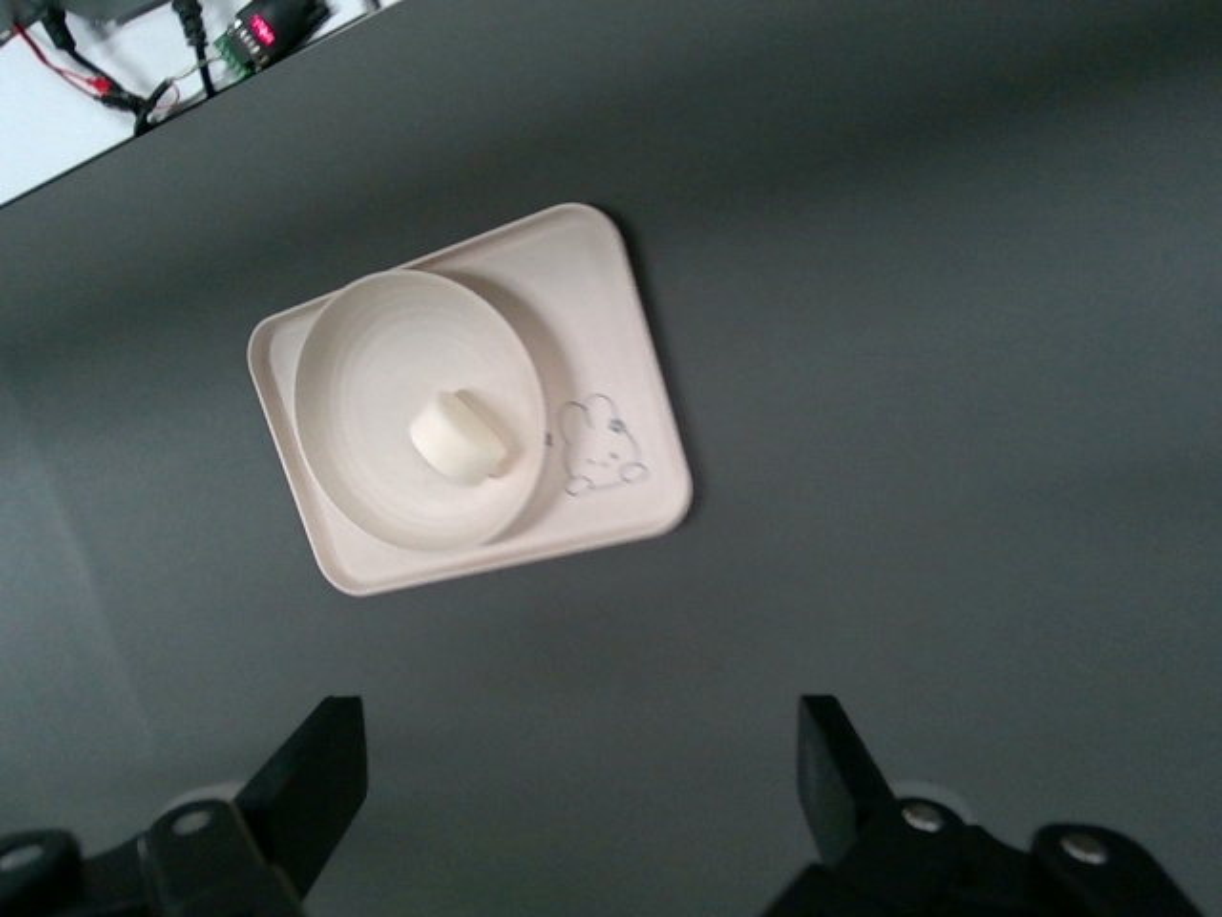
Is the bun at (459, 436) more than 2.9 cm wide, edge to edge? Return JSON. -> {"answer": true}
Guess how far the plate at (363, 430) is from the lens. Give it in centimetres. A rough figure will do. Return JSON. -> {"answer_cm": 54}
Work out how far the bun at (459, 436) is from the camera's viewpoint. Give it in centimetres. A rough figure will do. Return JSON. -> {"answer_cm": 49}
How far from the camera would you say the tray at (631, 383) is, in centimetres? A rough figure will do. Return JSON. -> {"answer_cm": 48}
